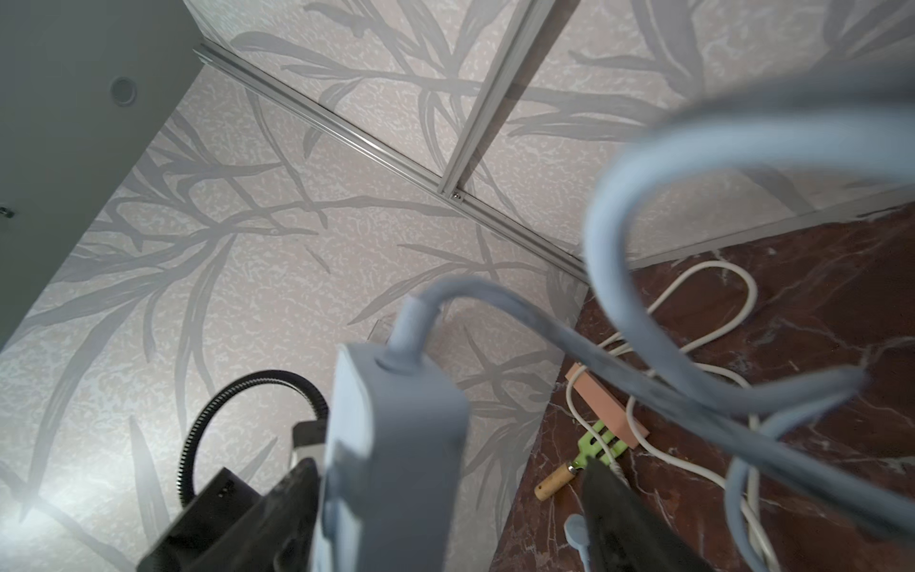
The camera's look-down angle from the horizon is 9 deg.
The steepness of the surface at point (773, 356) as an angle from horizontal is 0 deg.
